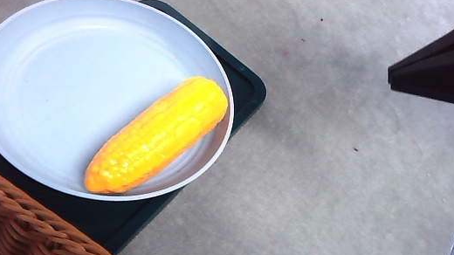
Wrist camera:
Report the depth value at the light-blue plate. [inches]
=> 13.8 inches from the camera.
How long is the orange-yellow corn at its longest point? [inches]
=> 5.4 inches.
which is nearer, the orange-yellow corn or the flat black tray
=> I'd say the orange-yellow corn.
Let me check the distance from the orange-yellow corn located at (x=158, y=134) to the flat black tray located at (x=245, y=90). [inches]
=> Approximately 5.5 inches.
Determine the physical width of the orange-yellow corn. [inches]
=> Roughly 1.8 inches.
